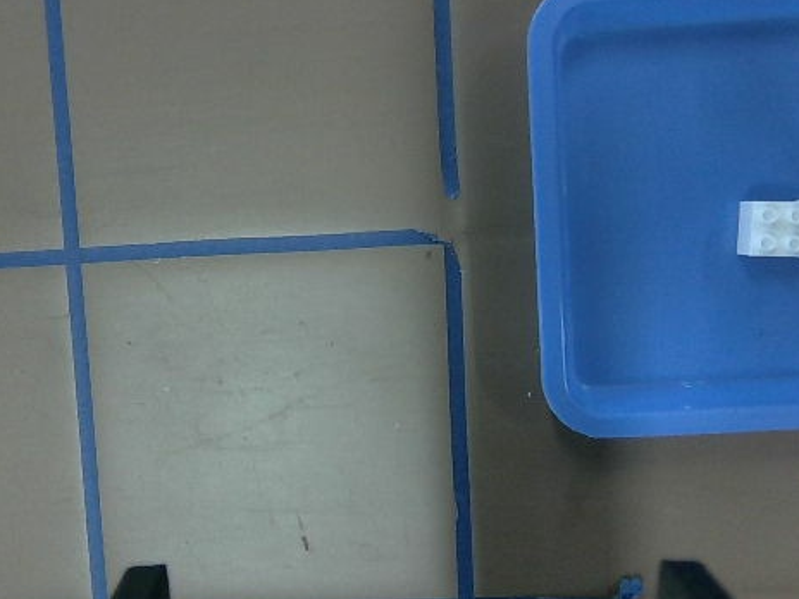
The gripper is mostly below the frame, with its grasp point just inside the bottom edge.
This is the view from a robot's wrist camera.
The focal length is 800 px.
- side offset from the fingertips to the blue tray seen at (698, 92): 0.194m to the right
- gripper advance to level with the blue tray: 0.336m
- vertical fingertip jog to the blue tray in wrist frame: 0.140m up
